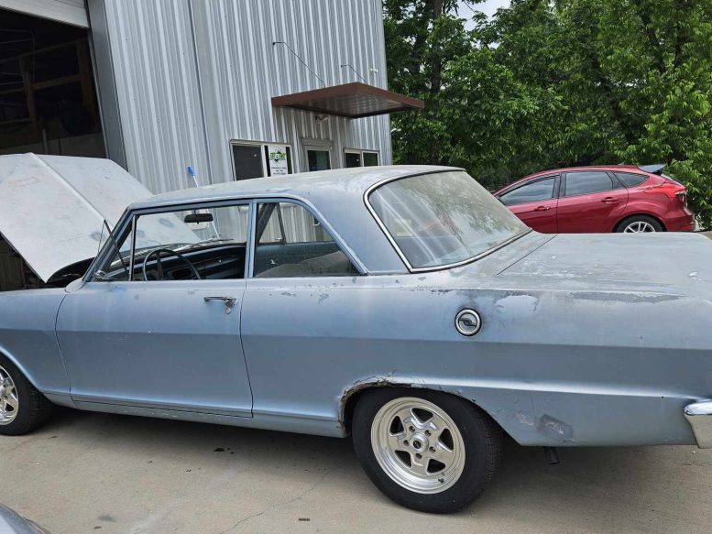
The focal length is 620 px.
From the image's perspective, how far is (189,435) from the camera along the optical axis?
4118mm

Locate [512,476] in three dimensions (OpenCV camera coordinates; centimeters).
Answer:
(83, 112, 327)

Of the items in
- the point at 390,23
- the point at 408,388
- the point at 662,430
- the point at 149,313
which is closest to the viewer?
the point at 662,430

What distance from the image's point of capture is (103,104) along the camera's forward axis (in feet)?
24.5

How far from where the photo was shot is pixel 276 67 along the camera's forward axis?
9857 millimetres

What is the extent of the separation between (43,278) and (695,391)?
13.1ft

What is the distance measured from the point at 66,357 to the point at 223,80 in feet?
19.2

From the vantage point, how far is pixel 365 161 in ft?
42.4

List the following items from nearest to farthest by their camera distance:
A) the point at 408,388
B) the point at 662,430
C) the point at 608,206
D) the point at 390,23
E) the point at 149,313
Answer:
the point at 662,430 → the point at 408,388 → the point at 149,313 → the point at 608,206 → the point at 390,23

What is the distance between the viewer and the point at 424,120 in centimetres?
1664

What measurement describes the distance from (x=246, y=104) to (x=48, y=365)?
236 inches

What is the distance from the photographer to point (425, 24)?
1904cm

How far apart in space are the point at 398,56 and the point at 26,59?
11.6 meters

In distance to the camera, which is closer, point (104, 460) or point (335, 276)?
point (335, 276)

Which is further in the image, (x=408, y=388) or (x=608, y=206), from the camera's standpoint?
(x=608, y=206)

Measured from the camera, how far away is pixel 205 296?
11.0 feet

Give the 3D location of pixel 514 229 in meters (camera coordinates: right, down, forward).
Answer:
(0.96, -0.23, 3.76)

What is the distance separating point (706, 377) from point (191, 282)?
2.55 meters

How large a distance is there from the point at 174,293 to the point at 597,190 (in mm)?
8201

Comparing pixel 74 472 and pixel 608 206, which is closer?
pixel 74 472

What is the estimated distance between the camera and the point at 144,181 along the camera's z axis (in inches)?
302

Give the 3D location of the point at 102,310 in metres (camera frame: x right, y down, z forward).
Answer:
(-1.51, 0.26, 3.67)

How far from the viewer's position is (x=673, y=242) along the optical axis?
347cm
